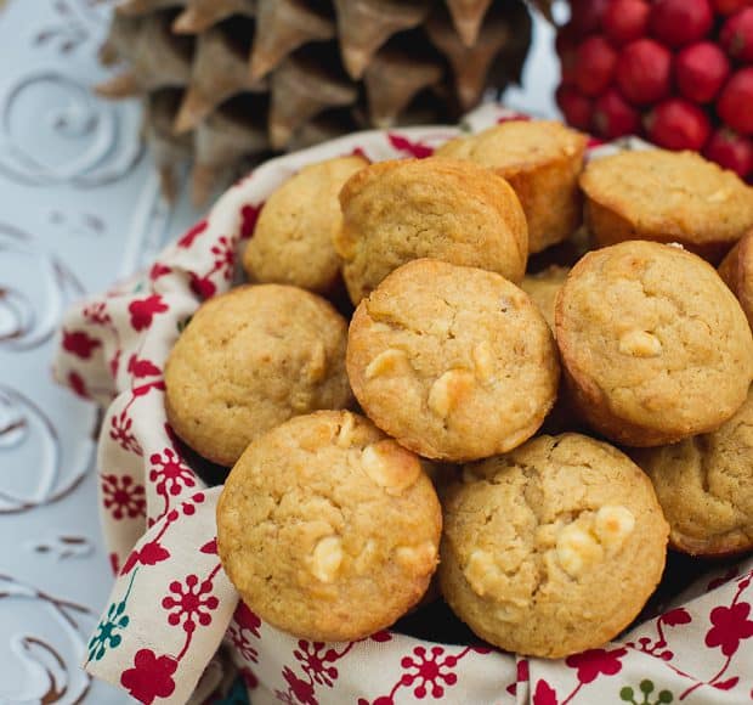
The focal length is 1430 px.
What's the depth of the red berry near (678, 125) in this frame?

Approximately 418 millimeters.

Please tell me the depth of the golden brown muffin near (329, 528) as seen from the camera.

Approximately 288 millimeters.

Which of these two is further from the camera: the spot at (415, 6), the spot at (424, 364)?

The spot at (415, 6).

